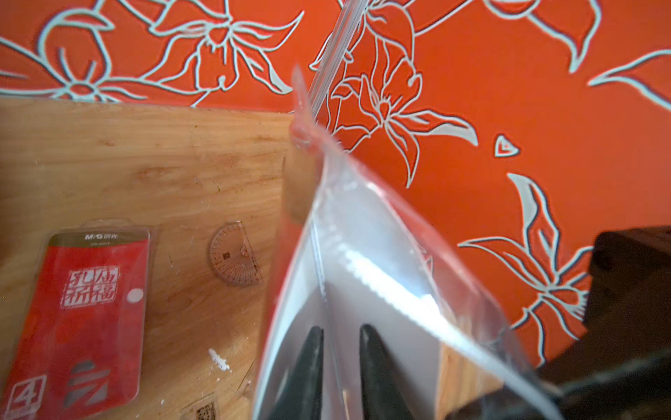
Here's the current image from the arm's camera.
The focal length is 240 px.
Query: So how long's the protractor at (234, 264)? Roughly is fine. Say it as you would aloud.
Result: nine centimetres
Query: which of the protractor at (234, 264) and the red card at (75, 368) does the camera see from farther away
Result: the protractor
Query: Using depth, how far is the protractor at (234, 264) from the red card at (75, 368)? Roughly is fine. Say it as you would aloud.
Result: fifteen centimetres
